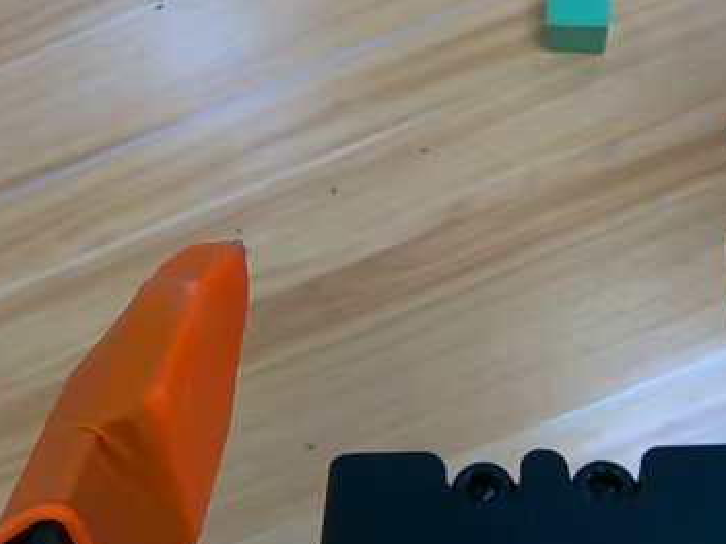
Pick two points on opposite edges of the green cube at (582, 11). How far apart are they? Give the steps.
Actual span: about 4.0 cm
Edge pixels: (547, 11), (611, 11)
Span in pixels = 611 - 547 = 64 px
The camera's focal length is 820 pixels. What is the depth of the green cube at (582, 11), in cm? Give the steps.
Distance from the camera = focal length * actual span / span in pixels = 820 * 4.0 / 64 = 51.2 cm
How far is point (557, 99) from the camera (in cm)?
54.8
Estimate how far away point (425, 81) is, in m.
0.56
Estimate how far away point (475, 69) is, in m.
0.56
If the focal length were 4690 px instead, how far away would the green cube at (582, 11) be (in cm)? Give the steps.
Distance from the camera = focal length * actual span / span in pixels = 4690 * 4.0 / 64 = 293.1 cm
